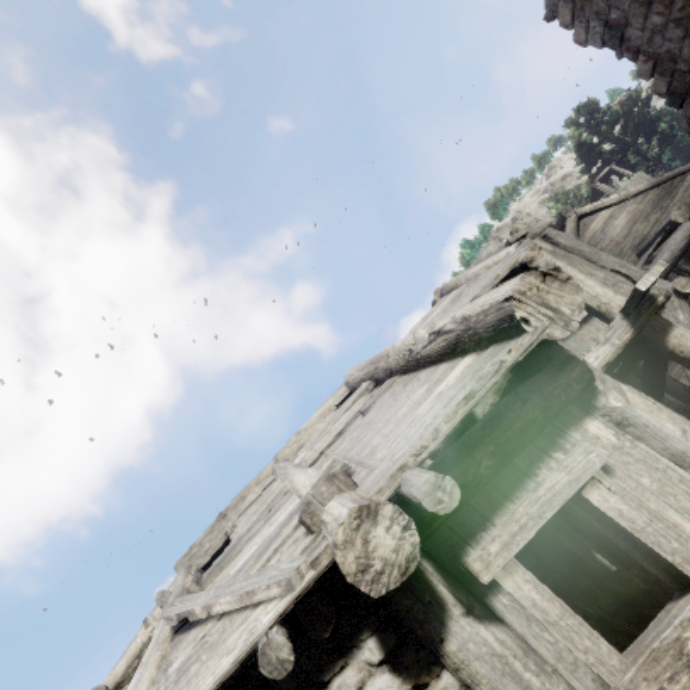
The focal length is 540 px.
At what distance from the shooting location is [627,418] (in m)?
4.29

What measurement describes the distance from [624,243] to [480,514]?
59.5 ft

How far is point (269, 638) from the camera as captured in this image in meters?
3.24

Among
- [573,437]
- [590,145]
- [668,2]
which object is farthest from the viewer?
[590,145]

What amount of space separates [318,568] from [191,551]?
251 inches

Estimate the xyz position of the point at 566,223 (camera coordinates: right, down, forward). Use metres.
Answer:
(7.63, -4.01, 20.06)

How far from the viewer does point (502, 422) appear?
4.40m

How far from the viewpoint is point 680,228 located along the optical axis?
56.0 ft

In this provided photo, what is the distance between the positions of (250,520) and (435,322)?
165 inches

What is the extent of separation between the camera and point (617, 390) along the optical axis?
4.44m

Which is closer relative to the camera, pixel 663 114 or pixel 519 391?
pixel 519 391

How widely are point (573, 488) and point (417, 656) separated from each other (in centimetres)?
170

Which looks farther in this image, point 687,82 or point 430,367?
point 687,82

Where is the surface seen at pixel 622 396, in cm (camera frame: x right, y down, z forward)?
(218, 44, 438)

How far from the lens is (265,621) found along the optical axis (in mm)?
3460

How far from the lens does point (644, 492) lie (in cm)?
404

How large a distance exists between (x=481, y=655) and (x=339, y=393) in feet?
21.9

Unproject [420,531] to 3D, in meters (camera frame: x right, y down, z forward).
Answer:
(0.59, 1.47, 4.12)

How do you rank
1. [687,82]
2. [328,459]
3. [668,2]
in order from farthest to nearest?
[687,82] → [668,2] → [328,459]

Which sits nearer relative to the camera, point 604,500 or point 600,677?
point 600,677

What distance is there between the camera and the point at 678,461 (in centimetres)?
409

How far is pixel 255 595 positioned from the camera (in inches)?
151

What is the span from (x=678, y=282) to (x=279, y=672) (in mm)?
9618
